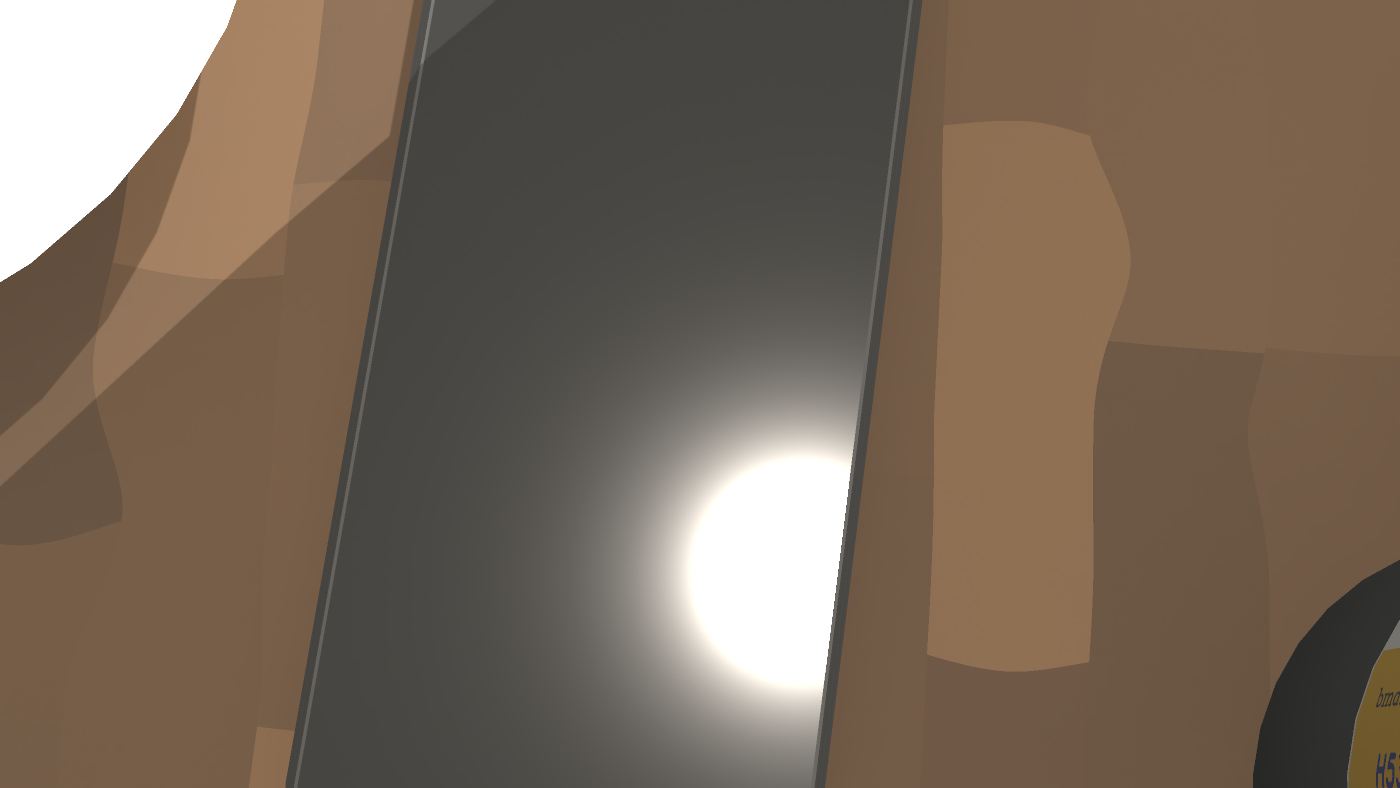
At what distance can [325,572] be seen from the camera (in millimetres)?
270

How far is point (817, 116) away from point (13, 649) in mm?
137

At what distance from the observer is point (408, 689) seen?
0.266m

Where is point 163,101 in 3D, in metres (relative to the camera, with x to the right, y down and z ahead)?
(-0.073, -0.040, 0.265)

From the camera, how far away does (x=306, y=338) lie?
11.17 inches

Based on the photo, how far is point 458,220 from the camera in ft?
0.914

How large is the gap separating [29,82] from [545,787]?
0.125 metres

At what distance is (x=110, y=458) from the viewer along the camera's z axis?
280mm

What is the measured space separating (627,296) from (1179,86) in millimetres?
89

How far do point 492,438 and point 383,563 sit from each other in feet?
0.075

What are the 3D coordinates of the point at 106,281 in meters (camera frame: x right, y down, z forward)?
(-0.086, -0.016, 0.285)

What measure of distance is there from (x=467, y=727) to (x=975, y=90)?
0.390ft

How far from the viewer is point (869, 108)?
282 millimetres

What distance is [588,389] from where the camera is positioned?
0.899 ft

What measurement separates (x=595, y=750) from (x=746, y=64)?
0.100 metres

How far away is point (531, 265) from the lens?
10.93 inches

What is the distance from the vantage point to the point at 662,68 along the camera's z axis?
28.3cm

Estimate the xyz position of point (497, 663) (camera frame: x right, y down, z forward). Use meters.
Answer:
(-0.028, 0.037, 0.267)
